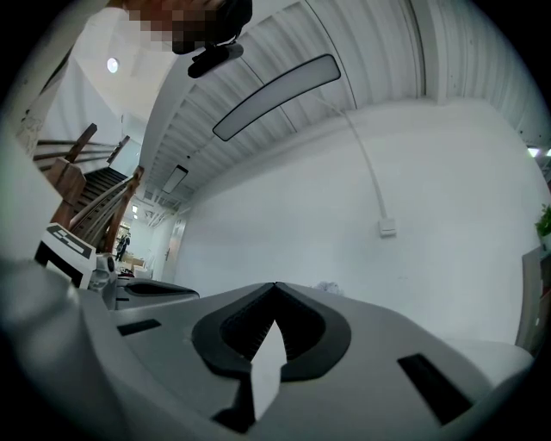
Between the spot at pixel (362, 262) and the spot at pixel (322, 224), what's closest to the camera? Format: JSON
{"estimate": "spot at pixel (362, 262)"}
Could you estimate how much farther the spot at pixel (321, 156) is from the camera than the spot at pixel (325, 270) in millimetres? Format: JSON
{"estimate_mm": 308}
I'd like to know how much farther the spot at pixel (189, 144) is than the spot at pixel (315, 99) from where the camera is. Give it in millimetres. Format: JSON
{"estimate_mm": 583}
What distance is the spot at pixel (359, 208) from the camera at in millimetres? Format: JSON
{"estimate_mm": 695}
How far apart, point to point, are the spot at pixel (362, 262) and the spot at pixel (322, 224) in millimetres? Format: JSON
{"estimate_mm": 322}
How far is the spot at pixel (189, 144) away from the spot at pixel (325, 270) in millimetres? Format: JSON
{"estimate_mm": 2242}
